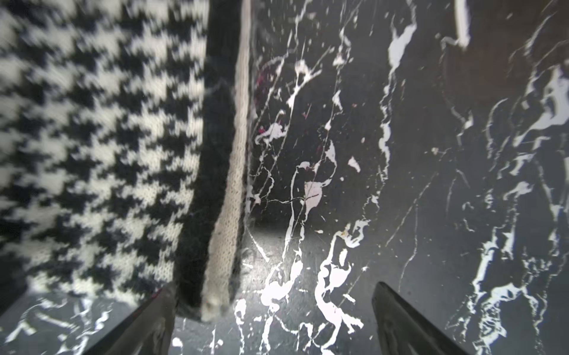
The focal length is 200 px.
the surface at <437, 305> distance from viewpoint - 16 cm
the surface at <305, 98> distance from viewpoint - 14 cm
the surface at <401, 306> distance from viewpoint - 8 cm
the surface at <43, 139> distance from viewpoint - 12 cm
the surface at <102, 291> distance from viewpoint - 13 cm
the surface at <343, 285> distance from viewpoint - 15 cm
